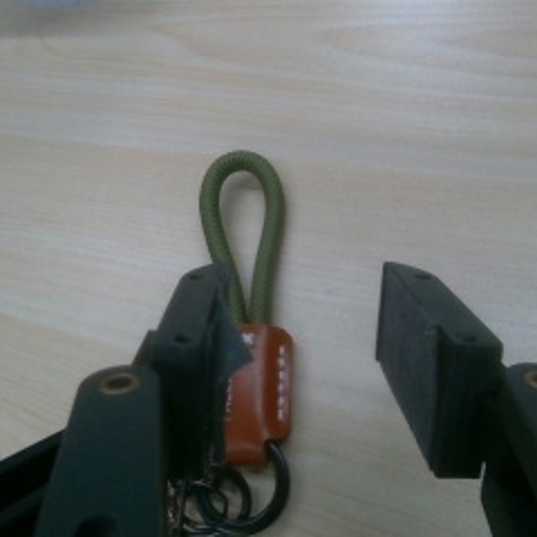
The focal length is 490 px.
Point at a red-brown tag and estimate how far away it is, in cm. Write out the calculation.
Pixel: (260, 383)
Opposite edges: (256, 465), (261, 326)
Size in pixels = √((261 - 256)² + (465 - 326)²) = 139 px
True size ≈ 3.9 cm
Depth = focal length · true size / size in pixels = 490 · 3.9 / 139 = 13.7 cm
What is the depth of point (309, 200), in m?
0.17
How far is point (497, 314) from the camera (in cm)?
14.1
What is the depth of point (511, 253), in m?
0.15
